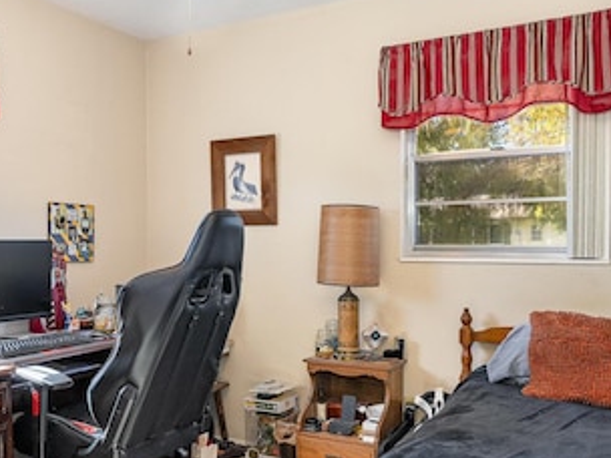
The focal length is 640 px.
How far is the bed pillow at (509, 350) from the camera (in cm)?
282.7
